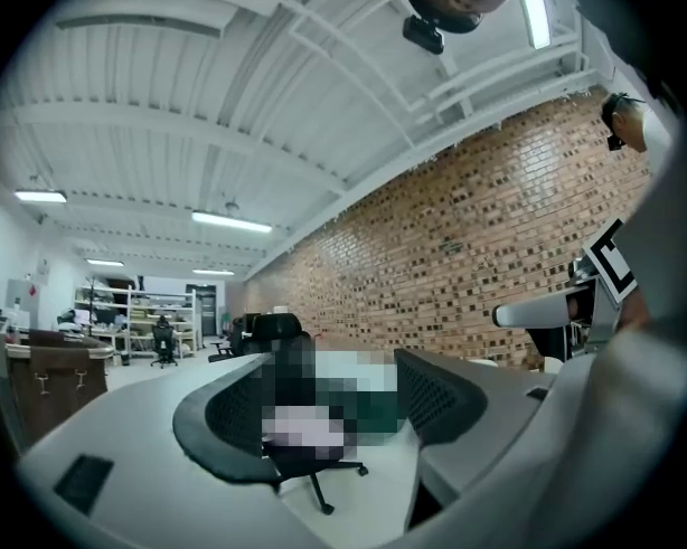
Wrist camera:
Query: Camera distance of pixel (338,166)?
Result: 2.00 m.
Query: Need depth of the black office chair at (278,328) from the camera.
Result: 1.10 m.
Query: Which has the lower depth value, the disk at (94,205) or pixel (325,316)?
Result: Not in the image.
Query: Point to the brick wall, then give the depth in m.
Result: (461,244), 1.26 m
